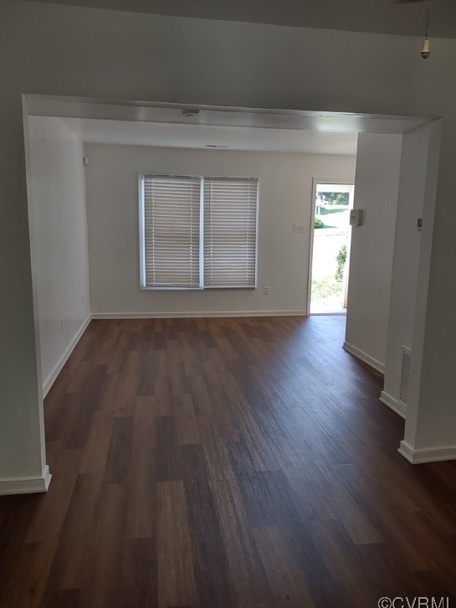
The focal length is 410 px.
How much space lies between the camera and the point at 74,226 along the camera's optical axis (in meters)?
4.97

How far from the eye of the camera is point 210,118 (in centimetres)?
238

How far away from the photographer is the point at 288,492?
2.30m

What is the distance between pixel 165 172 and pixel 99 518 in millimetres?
4945

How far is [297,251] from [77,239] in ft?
10.7

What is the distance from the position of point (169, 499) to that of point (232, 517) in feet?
1.19

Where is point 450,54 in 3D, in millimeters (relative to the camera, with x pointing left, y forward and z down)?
(-1220, 2259, -1364)

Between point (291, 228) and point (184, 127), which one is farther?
point (291, 228)

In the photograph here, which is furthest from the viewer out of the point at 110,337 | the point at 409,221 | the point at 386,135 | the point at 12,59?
the point at 110,337

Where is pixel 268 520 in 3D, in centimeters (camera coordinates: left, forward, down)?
(-21, 208, 108)

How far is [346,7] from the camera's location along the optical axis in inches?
74.8

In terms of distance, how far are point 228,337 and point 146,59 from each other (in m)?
3.73

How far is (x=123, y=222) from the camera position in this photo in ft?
19.8

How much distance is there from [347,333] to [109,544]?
3657 mm

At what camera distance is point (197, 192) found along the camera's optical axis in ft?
20.1

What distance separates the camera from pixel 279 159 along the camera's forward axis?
20.4 ft

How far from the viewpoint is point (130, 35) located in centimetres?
199

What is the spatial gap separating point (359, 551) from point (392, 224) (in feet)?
9.53

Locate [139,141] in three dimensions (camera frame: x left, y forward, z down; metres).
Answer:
(1.17, 5.49, -2.16)

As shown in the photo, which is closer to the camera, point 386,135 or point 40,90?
point 40,90

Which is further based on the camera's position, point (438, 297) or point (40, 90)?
point (438, 297)

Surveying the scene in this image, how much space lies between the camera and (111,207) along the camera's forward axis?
5.97 m

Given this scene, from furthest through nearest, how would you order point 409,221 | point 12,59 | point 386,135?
point 386,135, point 409,221, point 12,59
